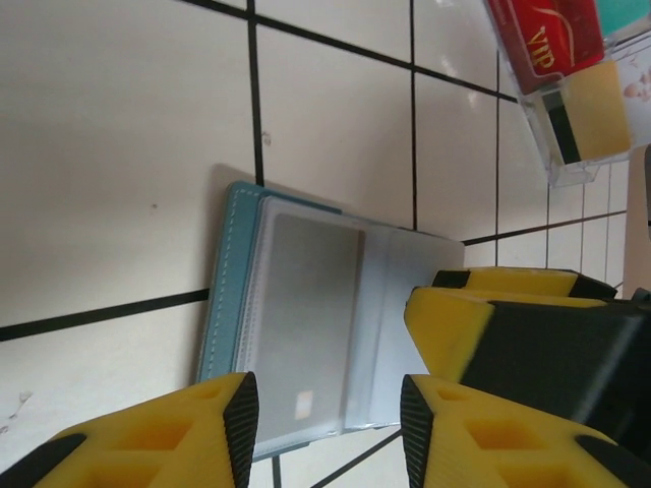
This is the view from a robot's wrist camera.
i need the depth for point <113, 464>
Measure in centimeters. 5.6
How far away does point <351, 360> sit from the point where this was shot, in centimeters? 18.1
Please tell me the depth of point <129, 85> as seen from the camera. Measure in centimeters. 12.2
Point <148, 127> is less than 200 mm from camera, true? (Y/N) Y.
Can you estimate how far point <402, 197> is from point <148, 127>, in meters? 0.131
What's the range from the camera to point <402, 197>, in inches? 8.4
